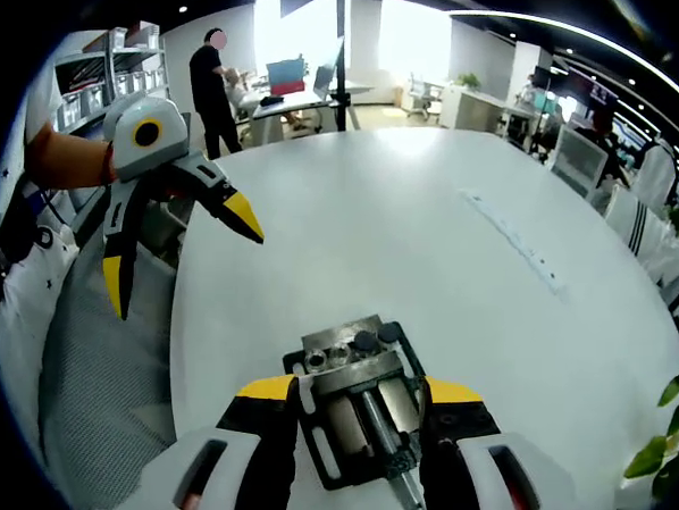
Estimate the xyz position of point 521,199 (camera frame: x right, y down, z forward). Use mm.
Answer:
(452, -145, 467)

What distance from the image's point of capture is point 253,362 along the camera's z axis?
0.24 metres

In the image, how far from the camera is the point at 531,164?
25.98 inches

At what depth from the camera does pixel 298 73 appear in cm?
168.0

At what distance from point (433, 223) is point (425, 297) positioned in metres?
0.16

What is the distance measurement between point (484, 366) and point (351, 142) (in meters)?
0.65

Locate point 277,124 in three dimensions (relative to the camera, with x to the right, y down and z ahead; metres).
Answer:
(-0.646, -1.342, 2.169)

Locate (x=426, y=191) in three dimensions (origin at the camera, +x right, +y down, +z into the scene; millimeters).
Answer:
(179, -134, 467)

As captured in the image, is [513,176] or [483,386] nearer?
[483,386]

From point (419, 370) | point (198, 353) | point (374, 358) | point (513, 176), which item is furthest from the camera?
point (513, 176)

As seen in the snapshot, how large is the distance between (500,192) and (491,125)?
3560 millimetres

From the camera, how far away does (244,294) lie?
305 millimetres

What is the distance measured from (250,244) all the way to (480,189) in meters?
0.51

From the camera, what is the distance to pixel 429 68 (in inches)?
129.51

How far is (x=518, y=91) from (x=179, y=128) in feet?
16.66

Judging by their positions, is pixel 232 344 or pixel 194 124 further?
pixel 194 124

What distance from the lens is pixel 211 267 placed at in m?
0.34

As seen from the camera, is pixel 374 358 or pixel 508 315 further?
pixel 508 315

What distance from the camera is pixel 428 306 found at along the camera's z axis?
11.19 inches

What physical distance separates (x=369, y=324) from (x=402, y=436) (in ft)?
0.37

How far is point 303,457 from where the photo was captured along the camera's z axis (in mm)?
169

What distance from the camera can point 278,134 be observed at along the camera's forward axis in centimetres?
227.5

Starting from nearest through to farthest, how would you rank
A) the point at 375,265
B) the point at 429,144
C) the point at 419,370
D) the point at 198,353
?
the point at 419,370
the point at 198,353
the point at 375,265
the point at 429,144
